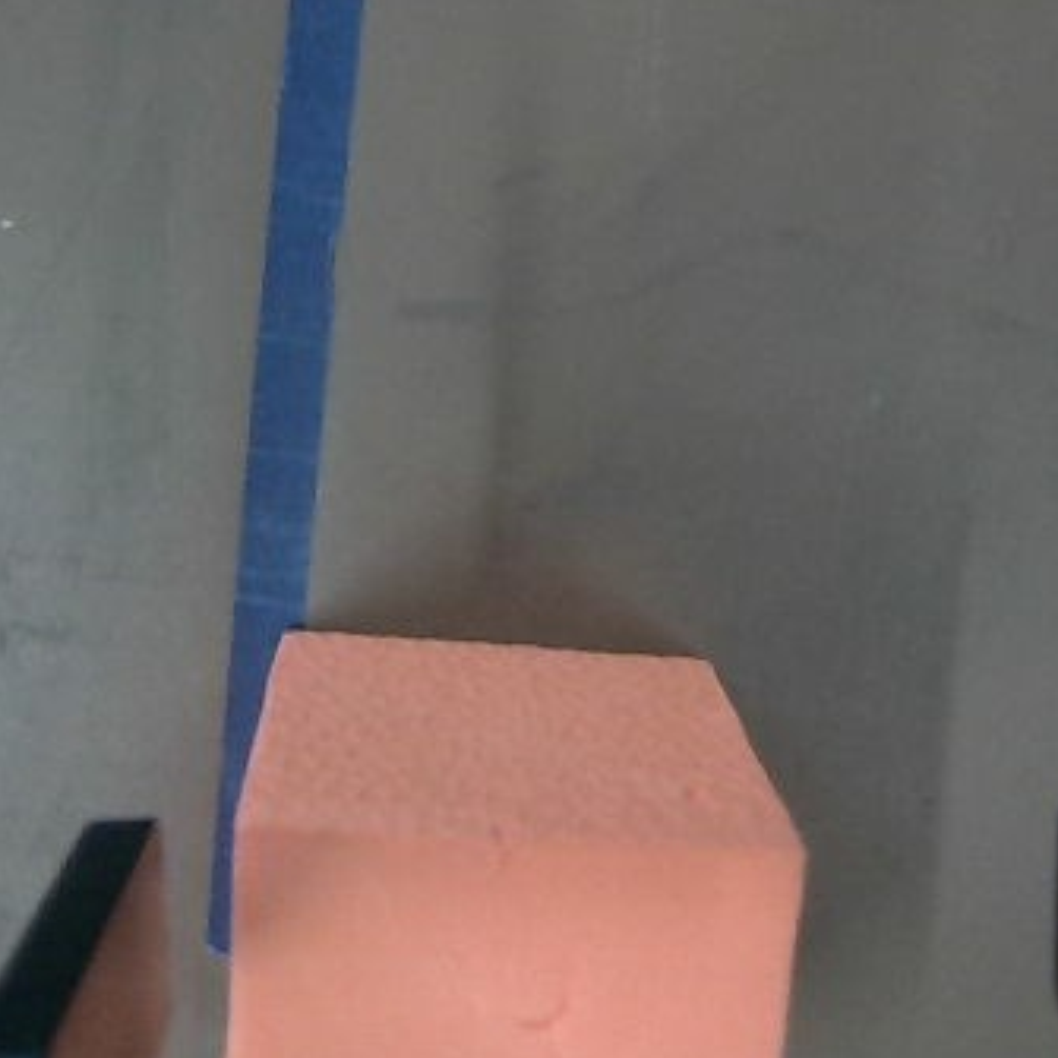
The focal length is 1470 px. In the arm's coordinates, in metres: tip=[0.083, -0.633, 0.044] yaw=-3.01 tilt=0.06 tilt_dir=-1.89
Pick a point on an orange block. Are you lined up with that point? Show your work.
Orange block: pixel (519, 857)
Going straight down, the gripper lands at: (602, 845)
Offset right in the picture ≈ -0.010 m
Offset up in the picture ≈ 0.004 m
Picture right, in the arm's axes = (cos(yaw), sin(yaw)) = (cos(-3.01), sin(-3.01)) = (-0.991, -0.131)
Picture up, in the arm's axes = (-sin(yaw), cos(yaw)) = (0.131, -0.991)
Move = offset right × picture right + offset up × picture up = -0.010 × (-0.991, -0.131) + 0.004 × (0.131, -0.991) = (0.010, -0.003) m
New position = tip + move = (0.083, -0.633) + (0.010, -0.003) = (0.093, -0.636) m
Length of the move = √(0.010² + (-0.003)²) = 0.010 m
Lined up (within 0.02 m)? 0.010 < 0.02, so yes
